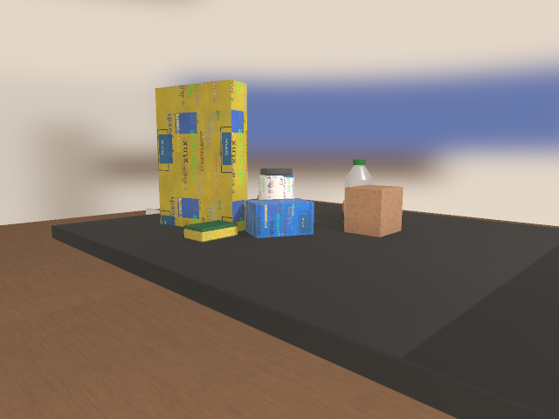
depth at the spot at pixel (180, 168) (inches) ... 34.6
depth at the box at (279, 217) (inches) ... 30.9
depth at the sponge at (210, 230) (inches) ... 29.7
